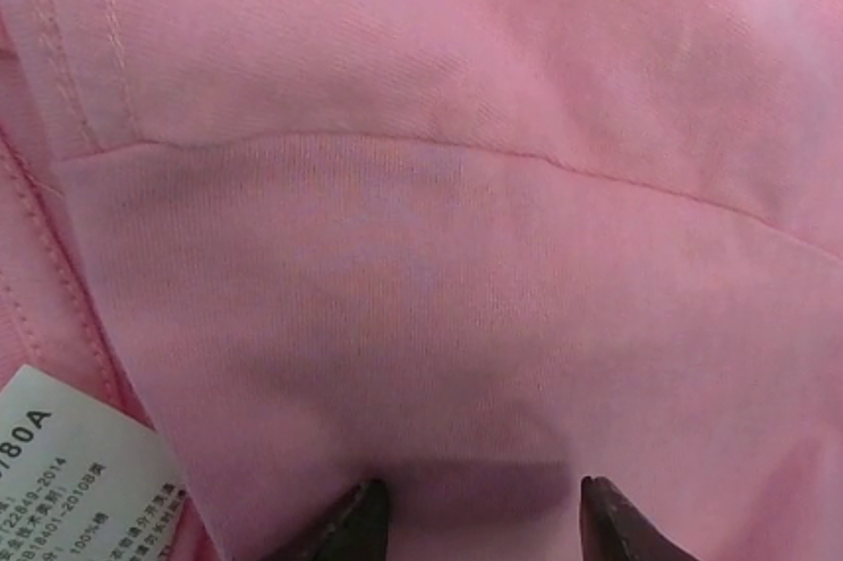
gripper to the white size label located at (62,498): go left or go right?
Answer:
I'm going with left.
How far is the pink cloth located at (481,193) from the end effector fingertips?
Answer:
Distance is 56mm.
